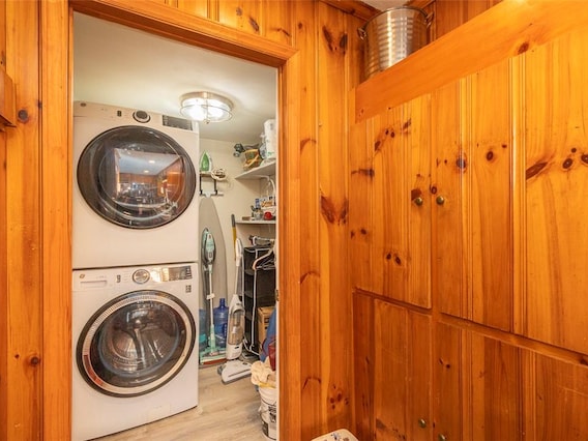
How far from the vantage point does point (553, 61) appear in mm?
764

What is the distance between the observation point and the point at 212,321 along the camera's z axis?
3.00 meters

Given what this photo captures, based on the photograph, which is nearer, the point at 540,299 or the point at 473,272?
the point at 540,299

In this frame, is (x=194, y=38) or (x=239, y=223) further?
(x=239, y=223)

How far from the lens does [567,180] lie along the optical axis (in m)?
0.74

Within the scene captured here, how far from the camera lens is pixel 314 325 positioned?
141 centimetres

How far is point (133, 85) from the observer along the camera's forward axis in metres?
2.08

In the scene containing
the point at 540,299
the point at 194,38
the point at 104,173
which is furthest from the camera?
the point at 104,173

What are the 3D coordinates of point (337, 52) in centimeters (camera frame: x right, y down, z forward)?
(23, -89, 149)

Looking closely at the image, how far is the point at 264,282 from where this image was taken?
290 centimetres

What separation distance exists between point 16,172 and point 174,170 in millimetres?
1183

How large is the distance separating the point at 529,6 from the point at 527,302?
0.89 meters

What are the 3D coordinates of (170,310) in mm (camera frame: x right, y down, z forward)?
(-852, 620, 1975)

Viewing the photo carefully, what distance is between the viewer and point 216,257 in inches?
129

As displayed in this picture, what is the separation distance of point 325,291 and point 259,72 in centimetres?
147

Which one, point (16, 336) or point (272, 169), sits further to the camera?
point (272, 169)

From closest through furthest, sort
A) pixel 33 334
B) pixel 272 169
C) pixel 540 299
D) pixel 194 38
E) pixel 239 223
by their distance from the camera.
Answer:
pixel 540 299 < pixel 33 334 < pixel 194 38 < pixel 272 169 < pixel 239 223

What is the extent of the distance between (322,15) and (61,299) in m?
1.67

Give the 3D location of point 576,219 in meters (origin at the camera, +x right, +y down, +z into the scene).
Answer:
(0.75, 0.00, 0.72)

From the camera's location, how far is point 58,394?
0.95m

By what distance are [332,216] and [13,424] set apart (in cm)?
138

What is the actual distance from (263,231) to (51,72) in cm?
266

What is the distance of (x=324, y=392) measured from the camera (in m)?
1.43
